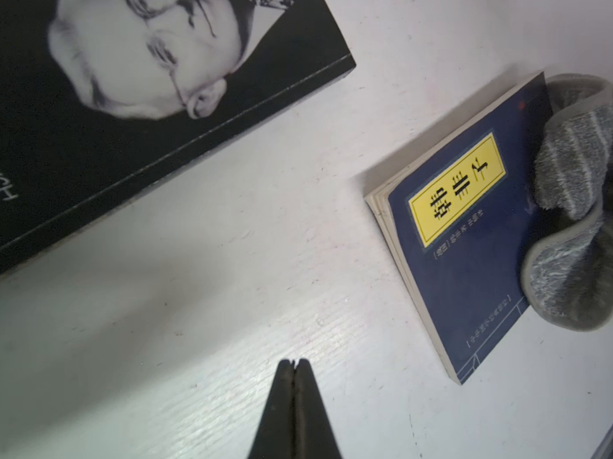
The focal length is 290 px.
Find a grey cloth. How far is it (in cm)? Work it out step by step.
Pixel: (583, 267)
Endpoints: (578, 329), (610, 83)
Size in pixels = √((610 - 578)² + (329 - 83)²) = 248 px
True size ≈ 17.4 cm
Depth = focal length · true size / size in pixels = 290 · 17.4 / 248 = 20.3 cm
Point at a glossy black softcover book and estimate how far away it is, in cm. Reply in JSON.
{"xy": [73, 70], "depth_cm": 10.9}
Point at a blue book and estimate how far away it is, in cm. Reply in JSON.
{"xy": [461, 220], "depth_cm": 19.2}
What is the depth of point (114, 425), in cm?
11.3
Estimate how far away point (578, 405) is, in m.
0.247
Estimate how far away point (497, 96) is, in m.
0.219
